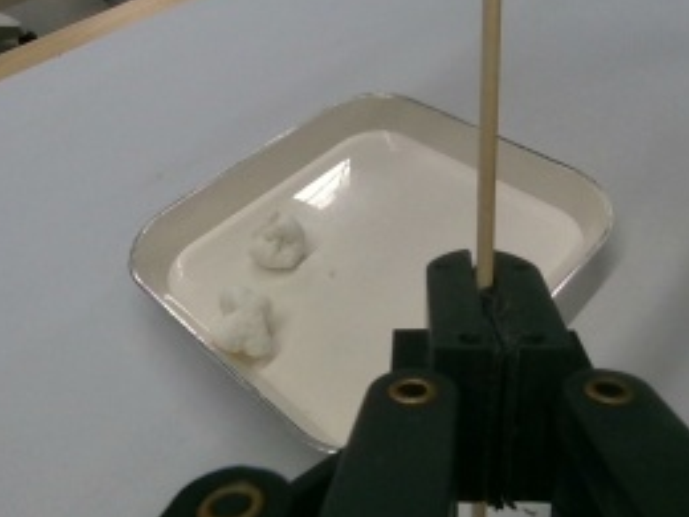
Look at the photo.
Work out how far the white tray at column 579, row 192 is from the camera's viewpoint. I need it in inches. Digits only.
8.9
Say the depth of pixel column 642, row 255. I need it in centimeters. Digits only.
21.5
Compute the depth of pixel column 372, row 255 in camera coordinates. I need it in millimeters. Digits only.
236
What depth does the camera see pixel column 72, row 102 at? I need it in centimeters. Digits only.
36.4
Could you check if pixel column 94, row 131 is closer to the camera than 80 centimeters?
yes
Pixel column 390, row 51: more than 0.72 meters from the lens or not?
no
